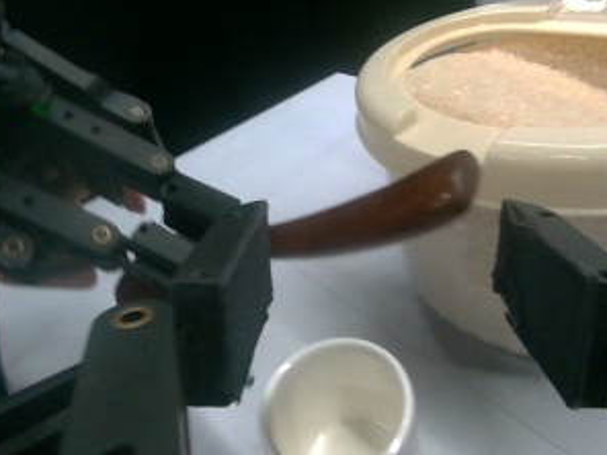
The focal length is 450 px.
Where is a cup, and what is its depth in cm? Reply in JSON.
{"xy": [339, 398], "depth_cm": 22.1}
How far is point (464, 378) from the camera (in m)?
0.25
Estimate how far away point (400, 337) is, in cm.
28.2
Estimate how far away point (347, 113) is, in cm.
54.6
